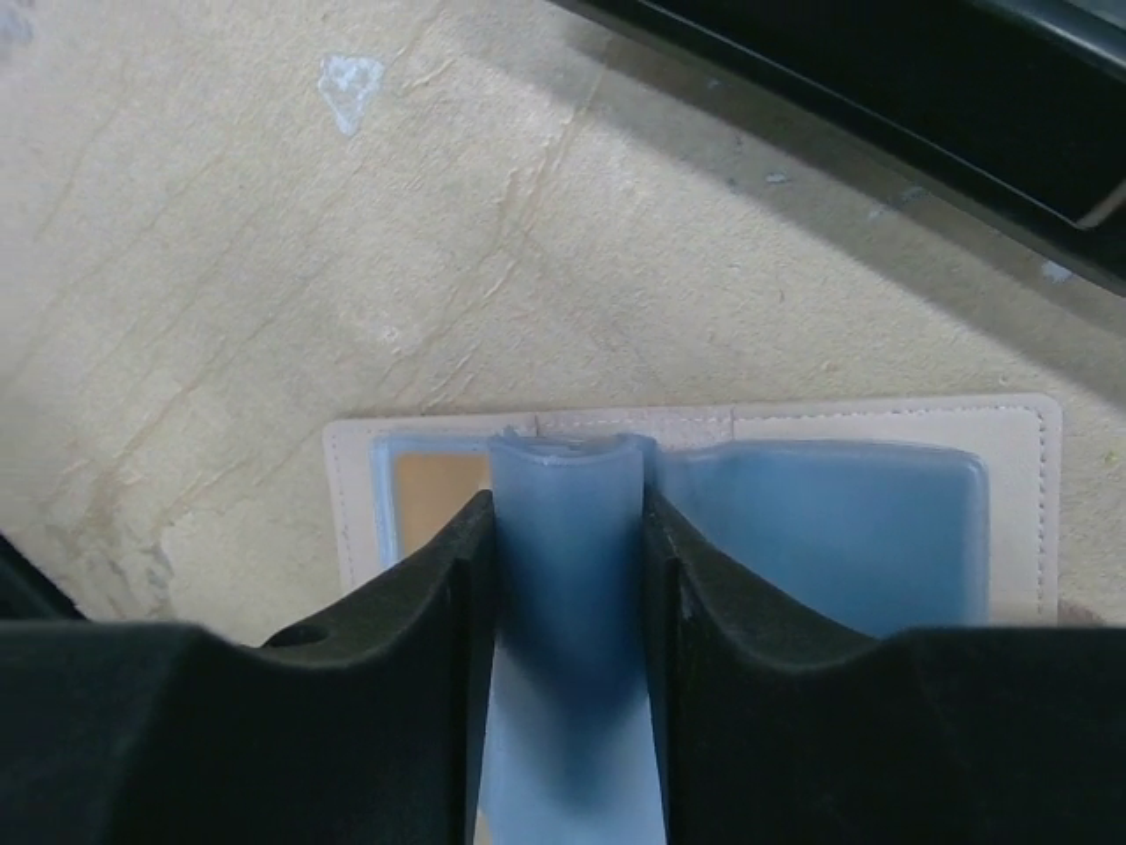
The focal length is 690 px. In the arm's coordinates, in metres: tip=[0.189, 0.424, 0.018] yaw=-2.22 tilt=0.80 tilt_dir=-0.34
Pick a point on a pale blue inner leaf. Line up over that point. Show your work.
Pale blue inner leaf: at (563, 529)
Spot straight below the gripper: (569, 505)
Error right in the image ≈ 0.007 m
Error up in the image ≈ 0.001 m
Image right, in the arm's axes = (cos(yaw), sin(yaw)) = (cos(-2.22), sin(-2.22)) = (-0.605, -0.797)
Image up, in the arm's axes = (-sin(yaw), cos(yaw)) = (0.797, -0.605)
Move = error right × image right + error up × image up = 0.007 × (-0.605, -0.797) + 0.001 × (0.797, -0.605) = (-0.003, -0.006) m
New position = tip + move = (0.189, 0.424) + (-0.003, -0.006) = (0.186, 0.418) m
Distance to move = √((-0.003)² + (-0.006)²) = 0.007 m
Already lined up (within 0.02 m)? 0.007 < 0.02, so yes
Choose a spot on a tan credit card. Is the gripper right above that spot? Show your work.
Tan credit card: at (437, 497)
Spot straight below the gripper: (569, 505)
Error right in the image ≈ -0.034 m
Error up in the image ≈ -0.002 m
Image right, in the arm's axes = (cos(yaw), sin(yaw)) = (cos(-2.22), sin(-2.22)) = (-0.605, -0.797)
Image up, in the arm's axes = (-sin(yaw), cos(yaw)) = (0.797, -0.605)
Move = error right × image right + error up × image up = -0.034 × (-0.605, -0.797) + (-0.002) × (0.797, -0.605) = (0.019, 0.028) m
New position = tip + move = (0.189, 0.424) + (0.019, 0.028) = (0.208, 0.452) m
Distance to move = √(0.019² + 0.028²) = 0.034 m
Lined up (within 0.02 m)? 0.034 ≥ 0.02, so no
